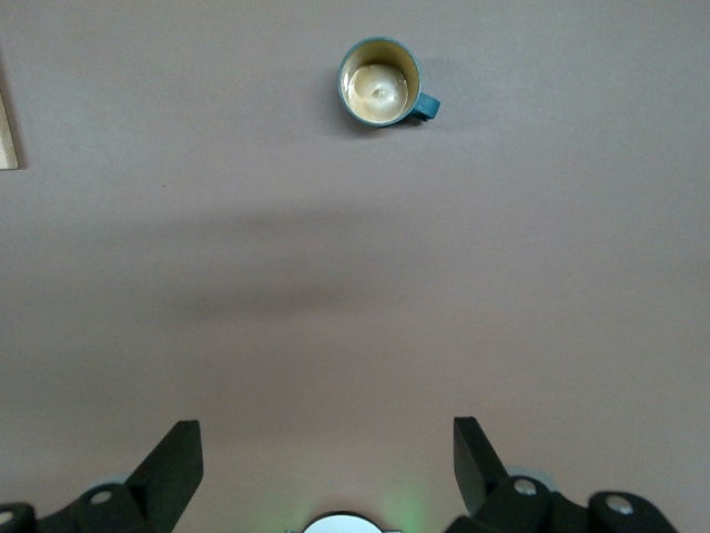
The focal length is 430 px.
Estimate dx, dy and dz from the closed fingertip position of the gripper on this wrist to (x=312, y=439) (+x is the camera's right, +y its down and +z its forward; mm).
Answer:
(-56, 193, 469)

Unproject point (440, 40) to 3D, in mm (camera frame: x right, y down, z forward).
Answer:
(96, -263, 493)

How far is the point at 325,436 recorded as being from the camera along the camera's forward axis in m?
0.631

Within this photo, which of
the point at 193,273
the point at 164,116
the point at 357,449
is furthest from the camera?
the point at 357,449

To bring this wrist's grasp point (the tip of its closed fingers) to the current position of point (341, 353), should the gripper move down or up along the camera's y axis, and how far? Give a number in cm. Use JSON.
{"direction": "down", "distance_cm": 5.9}

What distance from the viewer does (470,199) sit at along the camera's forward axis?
537 mm

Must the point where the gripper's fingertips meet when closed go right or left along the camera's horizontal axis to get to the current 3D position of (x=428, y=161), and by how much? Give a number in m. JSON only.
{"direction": "right", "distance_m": 0.098}

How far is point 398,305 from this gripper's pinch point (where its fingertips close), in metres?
0.418

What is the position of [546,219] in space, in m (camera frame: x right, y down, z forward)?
(0.237, -0.062, 0.539)

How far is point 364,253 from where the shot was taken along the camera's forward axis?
560 millimetres

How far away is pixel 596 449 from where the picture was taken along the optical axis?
0.618 meters

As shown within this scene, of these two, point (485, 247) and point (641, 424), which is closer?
point (485, 247)

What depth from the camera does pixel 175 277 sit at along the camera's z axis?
580 millimetres

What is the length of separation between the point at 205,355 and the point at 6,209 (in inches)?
12.84

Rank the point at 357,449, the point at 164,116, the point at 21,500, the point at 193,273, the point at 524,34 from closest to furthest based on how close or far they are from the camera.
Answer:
the point at 524,34 → the point at 164,116 → the point at 193,273 → the point at 357,449 → the point at 21,500

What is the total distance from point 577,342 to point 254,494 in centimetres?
52.8

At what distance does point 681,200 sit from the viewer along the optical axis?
52.5 cm

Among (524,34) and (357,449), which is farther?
(357,449)

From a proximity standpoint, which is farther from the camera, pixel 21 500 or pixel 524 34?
pixel 21 500

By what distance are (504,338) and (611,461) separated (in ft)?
0.848

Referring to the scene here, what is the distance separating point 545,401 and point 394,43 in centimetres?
50.3

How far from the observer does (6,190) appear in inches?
22.02

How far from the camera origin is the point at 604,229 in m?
0.539

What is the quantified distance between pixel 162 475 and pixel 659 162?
60.7cm

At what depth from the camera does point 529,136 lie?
0.515 meters

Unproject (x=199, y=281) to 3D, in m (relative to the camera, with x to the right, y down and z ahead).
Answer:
(-0.215, 0.018, 0.580)

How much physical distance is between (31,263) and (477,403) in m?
0.649
